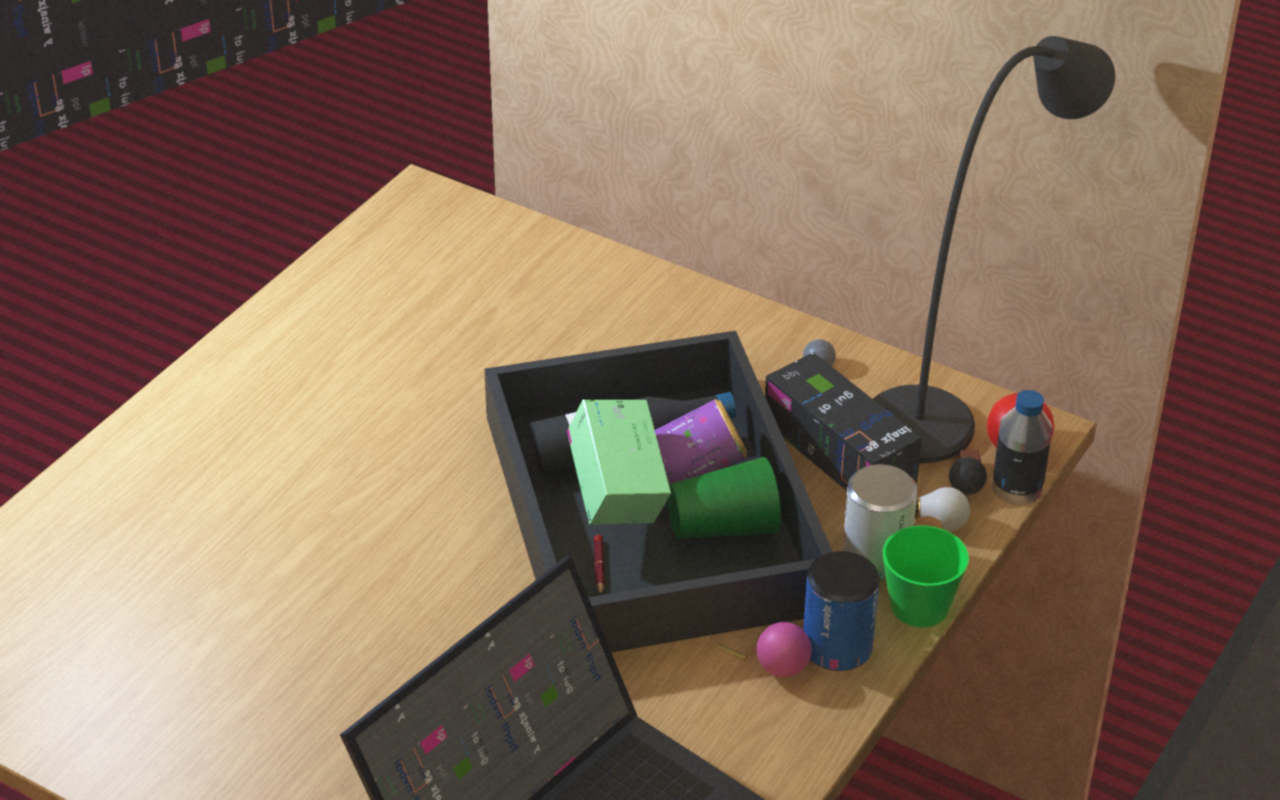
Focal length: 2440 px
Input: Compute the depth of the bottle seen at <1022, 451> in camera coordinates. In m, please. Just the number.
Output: 2.69
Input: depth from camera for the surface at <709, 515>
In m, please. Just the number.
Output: 2.64
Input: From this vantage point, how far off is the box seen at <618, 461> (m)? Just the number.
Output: 2.62
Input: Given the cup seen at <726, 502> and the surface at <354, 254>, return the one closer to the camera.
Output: cup seen at <726, 502>
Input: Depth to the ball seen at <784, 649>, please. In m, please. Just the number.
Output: 2.51
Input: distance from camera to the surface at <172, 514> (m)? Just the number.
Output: 2.73
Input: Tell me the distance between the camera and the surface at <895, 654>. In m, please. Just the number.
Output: 2.57
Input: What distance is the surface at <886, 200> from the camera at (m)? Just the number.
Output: 3.11
